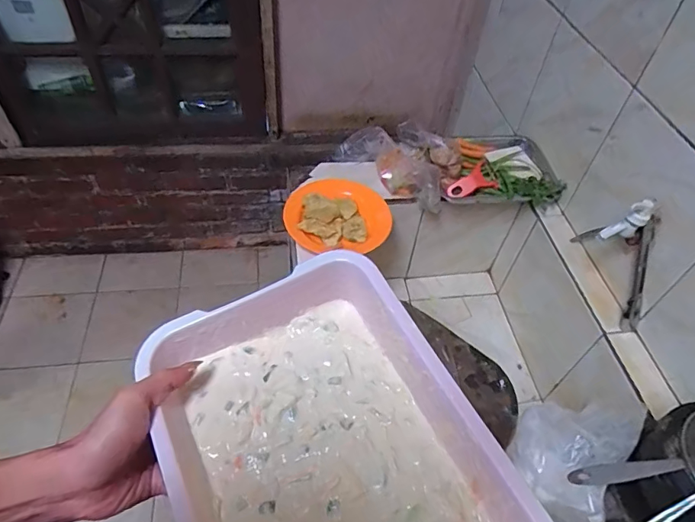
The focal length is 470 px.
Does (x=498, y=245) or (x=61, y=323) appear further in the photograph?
(x=61, y=323)

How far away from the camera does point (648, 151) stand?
0.791 meters

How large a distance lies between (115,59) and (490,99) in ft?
3.468

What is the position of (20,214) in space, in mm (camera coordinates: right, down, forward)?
(-1124, -162, 1618)

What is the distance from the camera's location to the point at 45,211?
1.613 meters

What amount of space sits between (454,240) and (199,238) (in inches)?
42.48

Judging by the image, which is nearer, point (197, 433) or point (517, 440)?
point (197, 433)

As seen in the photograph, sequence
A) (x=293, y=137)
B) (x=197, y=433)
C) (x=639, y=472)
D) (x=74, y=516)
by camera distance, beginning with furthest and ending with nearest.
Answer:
1. (x=293, y=137)
2. (x=639, y=472)
3. (x=197, y=433)
4. (x=74, y=516)

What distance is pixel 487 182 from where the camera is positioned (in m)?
1.024

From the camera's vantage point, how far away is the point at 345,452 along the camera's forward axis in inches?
16.14

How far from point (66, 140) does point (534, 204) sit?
1370 millimetres

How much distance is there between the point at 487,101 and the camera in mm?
1363

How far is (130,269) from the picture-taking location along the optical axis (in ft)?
5.874

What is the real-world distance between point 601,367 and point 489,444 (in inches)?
22.53

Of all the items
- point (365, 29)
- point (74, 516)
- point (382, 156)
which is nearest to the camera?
point (74, 516)

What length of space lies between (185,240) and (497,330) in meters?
1.235

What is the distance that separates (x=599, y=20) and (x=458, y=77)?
630 mm

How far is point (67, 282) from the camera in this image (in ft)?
5.703

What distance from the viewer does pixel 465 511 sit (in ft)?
1.259

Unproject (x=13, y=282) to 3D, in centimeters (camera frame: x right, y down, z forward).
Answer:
(-127.1, 8.3, 178.7)

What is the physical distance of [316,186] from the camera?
988mm

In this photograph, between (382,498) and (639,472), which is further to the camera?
(639,472)

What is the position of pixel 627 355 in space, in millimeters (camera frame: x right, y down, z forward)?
(481, 162, 807)
